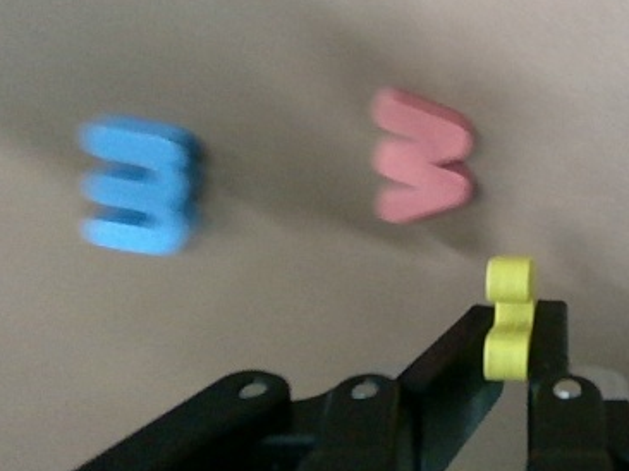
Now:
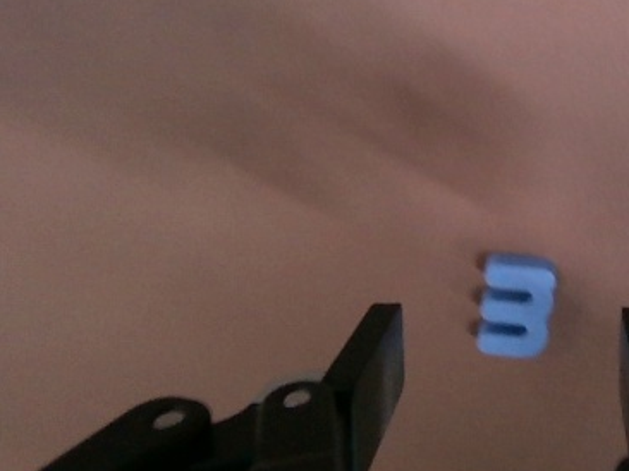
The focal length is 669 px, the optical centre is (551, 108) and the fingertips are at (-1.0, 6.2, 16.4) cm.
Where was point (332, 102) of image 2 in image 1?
out of view
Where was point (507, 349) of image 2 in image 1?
[127, 243]
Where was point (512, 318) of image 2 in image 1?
[127, 201]
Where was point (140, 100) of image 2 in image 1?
out of view
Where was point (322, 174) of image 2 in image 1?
out of view
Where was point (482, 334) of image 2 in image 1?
[87, 219]
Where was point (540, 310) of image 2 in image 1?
[163, 191]
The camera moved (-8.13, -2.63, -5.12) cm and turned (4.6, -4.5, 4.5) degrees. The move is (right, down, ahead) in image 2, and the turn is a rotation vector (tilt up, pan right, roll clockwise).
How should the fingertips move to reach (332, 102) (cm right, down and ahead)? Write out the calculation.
Match in image 1: out of view, so can't triangulate
Depth by eye ≈ 21.3 cm
Right of the camera = (x - centre x) × depth / focal length = (332 - 551) × 21.3 / 669 = -7.0 cm
Down from the camera = (y - centre y) × depth / focal length = (102 - 108) × 21.3 / 669 = -0.2 cm
From the fingertips = (right, down, depth) - fingertips = (-7.0, -0.2, 21.3) - (-1.0, 6.2, 16.4) = (-6.0, -6.4, 4.9) cm
Would closing now pinch that exact spot? no
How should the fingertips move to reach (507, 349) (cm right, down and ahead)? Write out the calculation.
Match in image 1: (127, 243)
Lens distortion: small
Without the rotation = (127, 243) rotated by (-4.6, 4.5, -4.5) degrees = (203, 323)
Shift in x = 203 - 507 = -304 px
Pixels from centre = 203 - 551 = -348 px
Depth = (focal length × move right - pixels from centre × move ahead) / shift = (669 × (-8.13) - (-348) × (-5.12)) / (-304) = (-5438.97 - 1781.76) / (-304) = -7220.73 / (-304) = 23.8 cm
Right of the camera = (x - centre x) × depth / focal length = (507 - 551) × 23.8 / 669 = -1.6 cm
Down from the camera = (y - centre y) × depth / focal length = (349 - 108) × 23.8 / 669 = 8.6 cm
From the fingertips = (right, down, depth) - fingertips = (-1.6, 8.6, 23.8) - (-1.0, 6.2, 16.4) = (-0.6, 2.4, 7.4) cm
Would closing now pinch that exact spot? no
